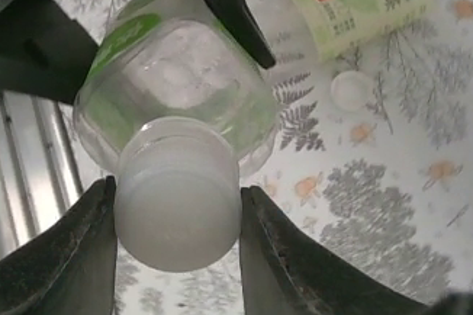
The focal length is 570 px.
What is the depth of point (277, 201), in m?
0.43
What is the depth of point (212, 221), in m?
0.14
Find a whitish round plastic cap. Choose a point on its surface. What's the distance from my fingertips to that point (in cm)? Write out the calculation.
Where the fingertips would meet: at (180, 194), depth: about 14.9 cm
Whitish round plastic cap: at (174, 218), depth: about 13.5 cm
Ahead = object depth - fingertip depth = 13.5 - 14.9 = -1.4 cm
Right of the fingertips: about -0.1 cm
Down from the fingertips: about 0.4 cm
Distance = sqrt(ahead^2 + right^2 + down^2) = sqrt((-1.4)^2 + (-0.1)^2 + 0.4^2) = 1.5 cm
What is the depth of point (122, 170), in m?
0.14
